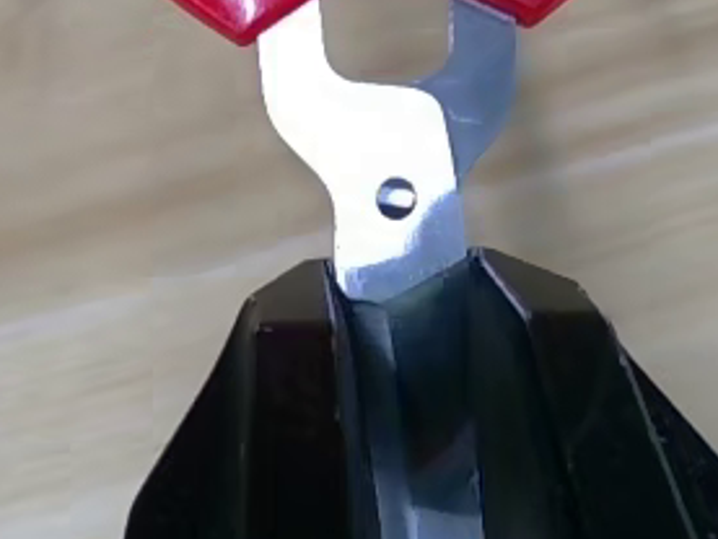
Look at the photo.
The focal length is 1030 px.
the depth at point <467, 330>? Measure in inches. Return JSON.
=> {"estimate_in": 3.8}
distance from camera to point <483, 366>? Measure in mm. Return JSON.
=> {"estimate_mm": 92}
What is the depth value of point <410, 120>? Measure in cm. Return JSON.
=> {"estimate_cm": 10.0}
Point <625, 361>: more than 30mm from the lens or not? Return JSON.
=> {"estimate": true}
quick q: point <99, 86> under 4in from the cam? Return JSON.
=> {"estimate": false}
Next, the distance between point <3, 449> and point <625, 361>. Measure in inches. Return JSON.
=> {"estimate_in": 5.7}
